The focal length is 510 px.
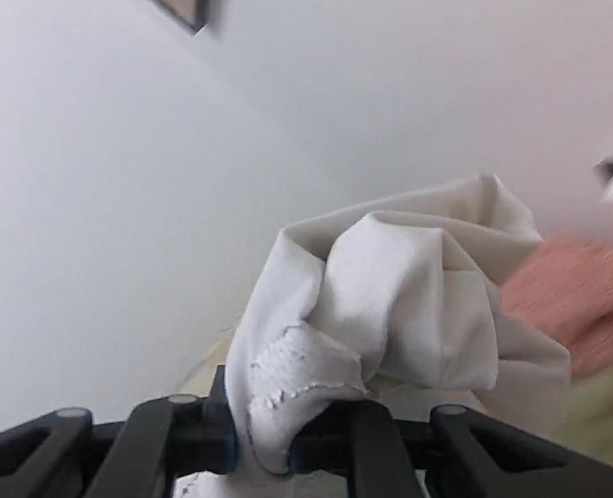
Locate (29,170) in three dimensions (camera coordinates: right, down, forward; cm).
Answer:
(-74.1, -21.7, 121.9)

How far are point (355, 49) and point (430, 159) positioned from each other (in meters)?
0.231

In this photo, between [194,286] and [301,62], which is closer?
[301,62]

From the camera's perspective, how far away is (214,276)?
4.403ft

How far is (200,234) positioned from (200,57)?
47.3 cm

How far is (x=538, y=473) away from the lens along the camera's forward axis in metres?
0.064

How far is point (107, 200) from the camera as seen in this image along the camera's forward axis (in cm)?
127.2

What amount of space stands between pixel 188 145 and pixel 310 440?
1.291 m

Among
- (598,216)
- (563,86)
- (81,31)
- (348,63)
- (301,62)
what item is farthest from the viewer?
(81,31)

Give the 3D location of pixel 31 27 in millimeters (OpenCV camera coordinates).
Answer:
(-755, -631, 1183)

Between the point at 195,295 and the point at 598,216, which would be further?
the point at 195,295

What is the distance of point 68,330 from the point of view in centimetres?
127.0

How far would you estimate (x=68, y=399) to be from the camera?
4.205 feet

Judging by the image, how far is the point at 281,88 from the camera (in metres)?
1.054

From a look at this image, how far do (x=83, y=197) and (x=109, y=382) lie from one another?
0.513 metres

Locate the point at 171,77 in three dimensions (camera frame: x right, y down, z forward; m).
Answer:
(-0.355, -0.462, 1.283)

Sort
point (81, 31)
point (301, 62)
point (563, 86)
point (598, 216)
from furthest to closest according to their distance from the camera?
point (81, 31), point (301, 62), point (598, 216), point (563, 86)

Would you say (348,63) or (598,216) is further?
(348,63)

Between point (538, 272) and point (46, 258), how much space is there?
1.220 metres

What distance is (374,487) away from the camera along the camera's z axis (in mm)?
66

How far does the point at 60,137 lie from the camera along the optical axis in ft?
4.039

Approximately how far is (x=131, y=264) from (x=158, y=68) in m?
0.535

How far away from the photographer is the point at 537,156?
1.873 ft
